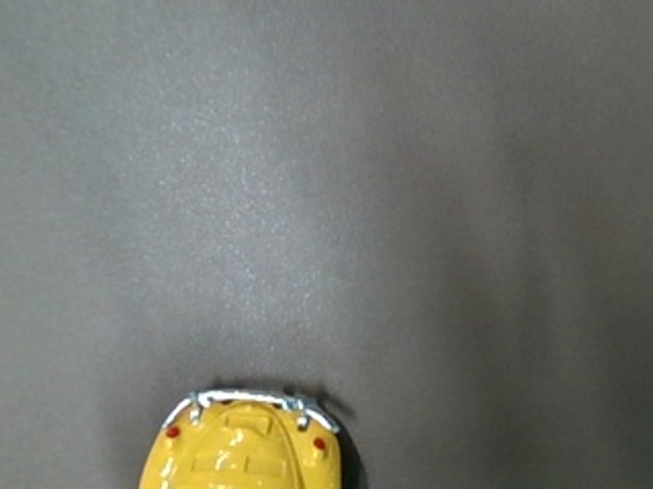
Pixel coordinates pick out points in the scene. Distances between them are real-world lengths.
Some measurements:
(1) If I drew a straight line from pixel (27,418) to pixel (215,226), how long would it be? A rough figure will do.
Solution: 7 cm
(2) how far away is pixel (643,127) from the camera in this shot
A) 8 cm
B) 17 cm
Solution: B
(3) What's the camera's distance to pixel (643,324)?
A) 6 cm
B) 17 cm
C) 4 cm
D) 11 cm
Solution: B
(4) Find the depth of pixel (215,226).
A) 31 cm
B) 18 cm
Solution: B
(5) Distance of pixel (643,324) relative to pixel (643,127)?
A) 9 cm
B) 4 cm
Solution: B
